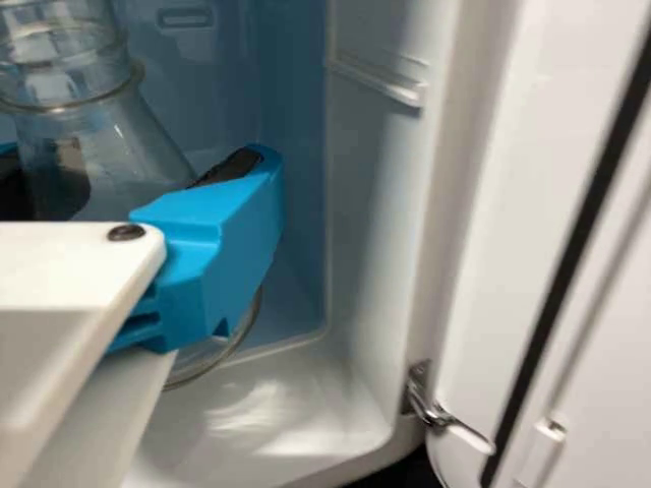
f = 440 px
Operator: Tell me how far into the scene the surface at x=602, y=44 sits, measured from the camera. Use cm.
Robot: It's roughly 10.2 cm from the lens.
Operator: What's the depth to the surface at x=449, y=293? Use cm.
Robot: Its depth is about 16.3 cm.
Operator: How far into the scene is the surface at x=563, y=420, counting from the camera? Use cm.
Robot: Somewhere near 15.4 cm.
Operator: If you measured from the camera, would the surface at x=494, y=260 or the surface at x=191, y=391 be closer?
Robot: The surface at x=494, y=260, by the look of it.
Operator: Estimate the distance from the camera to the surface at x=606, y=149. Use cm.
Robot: The camera is 11.0 cm from the surface at x=606, y=149.
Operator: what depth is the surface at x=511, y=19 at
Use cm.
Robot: Close to 11.4 cm.
